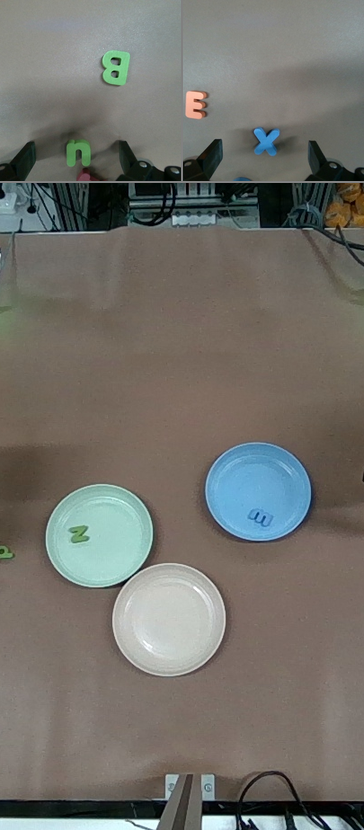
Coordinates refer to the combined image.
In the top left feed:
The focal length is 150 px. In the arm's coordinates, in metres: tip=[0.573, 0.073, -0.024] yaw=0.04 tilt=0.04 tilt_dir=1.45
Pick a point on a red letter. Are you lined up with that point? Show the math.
Red letter: at (86, 175)
Where the gripper would land: (77, 144)
Offset right in the picture ≈ 0.010 m
Offset up in the picture ≈ -0.020 m
Picture right, in the arm's axes = (cos(yaw), sin(yaw)) = (cos(0.04), sin(0.04)) = (0.999, 0.040)
Picture up, in the arm's axes = (-sin(yaw), cos(yaw)) = (-0.040, 0.999)
Move = offset right · picture right + offset up · picture up = 0.010 · (0.999, 0.040) + (-0.020) · (-0.040, 0.999) = (0.011, -0.020) m
Goal = tip + move = (0.573, 0.073) + (0.011, -0.020) = (0.584, 0.053) m
Distance to move = √(0.011² + (-0.020)²) = 0.023 m
Lined up (within 0.02 m)? 0.023 ≥ 0.02, so no
